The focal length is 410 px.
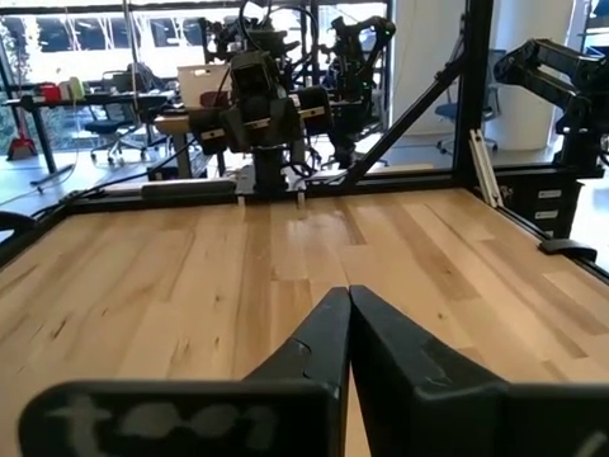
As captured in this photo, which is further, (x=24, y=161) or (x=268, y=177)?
(x=24, y=161)

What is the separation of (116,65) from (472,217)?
4.659 meters

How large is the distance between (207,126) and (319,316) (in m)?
0.547

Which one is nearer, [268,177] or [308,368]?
[308,368]

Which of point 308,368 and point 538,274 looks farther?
point 538,274

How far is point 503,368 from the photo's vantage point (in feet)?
1.082

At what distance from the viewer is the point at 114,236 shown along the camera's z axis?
0.634m

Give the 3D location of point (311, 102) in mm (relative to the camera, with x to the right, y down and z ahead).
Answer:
(10, -177, 577)

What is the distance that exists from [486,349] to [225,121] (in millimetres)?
430

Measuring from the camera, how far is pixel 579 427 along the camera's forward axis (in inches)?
1.39

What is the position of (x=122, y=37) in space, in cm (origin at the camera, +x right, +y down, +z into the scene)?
(-187.2, -196.6, 425.7)

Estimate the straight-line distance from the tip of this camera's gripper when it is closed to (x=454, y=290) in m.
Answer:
0.373

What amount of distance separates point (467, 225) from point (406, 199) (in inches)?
5.69

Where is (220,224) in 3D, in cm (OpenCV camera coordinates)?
(-13.5, -0.7, 66.6)

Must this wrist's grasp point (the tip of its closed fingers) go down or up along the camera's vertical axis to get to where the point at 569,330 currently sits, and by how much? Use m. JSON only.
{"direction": "down", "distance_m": 0.074}

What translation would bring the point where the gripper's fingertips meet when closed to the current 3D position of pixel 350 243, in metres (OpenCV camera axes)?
(0.053, 0.001, 0.466)

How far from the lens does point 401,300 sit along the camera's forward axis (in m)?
0.432

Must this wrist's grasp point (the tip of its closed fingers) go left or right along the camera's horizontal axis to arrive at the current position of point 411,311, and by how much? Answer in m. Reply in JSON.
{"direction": "right", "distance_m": 0.096}

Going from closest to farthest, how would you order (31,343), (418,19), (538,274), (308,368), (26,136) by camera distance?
(308,368) < (31,343) < (538,274) < (418,19) < (26,136)

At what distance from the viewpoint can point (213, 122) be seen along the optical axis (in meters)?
0.586

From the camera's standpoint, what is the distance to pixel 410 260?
51.6 centimetres

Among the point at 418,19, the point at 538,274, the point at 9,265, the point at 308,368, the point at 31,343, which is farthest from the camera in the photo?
the point at 418,19

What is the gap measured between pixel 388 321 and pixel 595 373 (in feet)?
1.099

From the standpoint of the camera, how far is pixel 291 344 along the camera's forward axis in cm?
7.1

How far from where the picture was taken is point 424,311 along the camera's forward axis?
1.346 feet

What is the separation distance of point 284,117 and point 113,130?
198.86 inches

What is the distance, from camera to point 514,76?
1.044 meters
